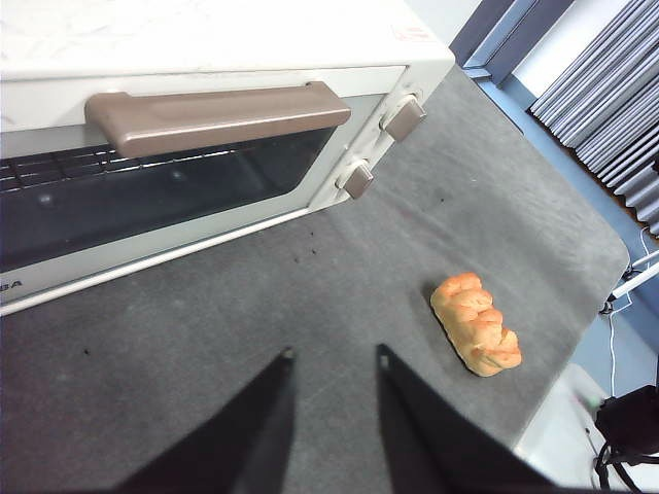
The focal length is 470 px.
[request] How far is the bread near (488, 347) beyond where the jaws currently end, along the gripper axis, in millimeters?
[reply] about 282mm
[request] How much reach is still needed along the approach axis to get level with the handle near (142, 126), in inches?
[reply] about 3.4in
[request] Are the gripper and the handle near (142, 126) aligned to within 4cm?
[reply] no
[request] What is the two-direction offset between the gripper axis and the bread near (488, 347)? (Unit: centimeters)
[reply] right: 14.4cm and down: 17.6cm
